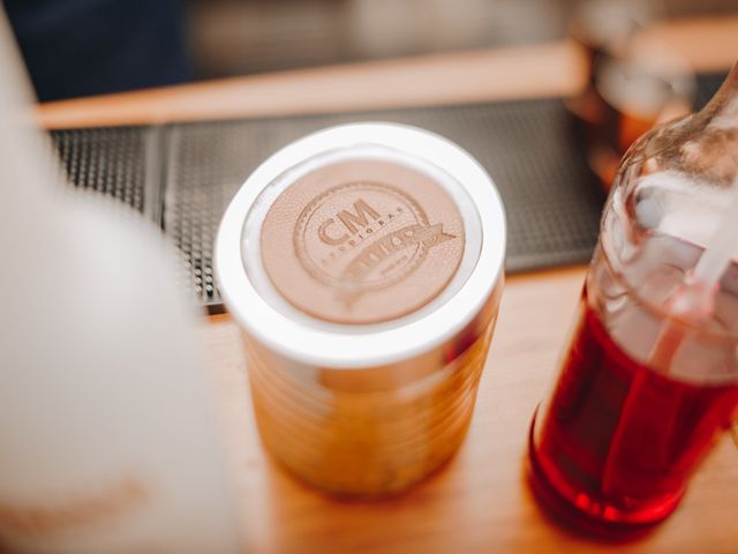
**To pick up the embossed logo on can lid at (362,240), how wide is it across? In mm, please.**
61 mm

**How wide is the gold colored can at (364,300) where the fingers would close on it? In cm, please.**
8.3 cm

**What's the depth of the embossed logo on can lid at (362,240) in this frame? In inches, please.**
13.9 in

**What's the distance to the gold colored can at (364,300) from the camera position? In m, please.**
0.338 m

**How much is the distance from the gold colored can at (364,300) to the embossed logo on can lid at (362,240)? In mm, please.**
24 mm

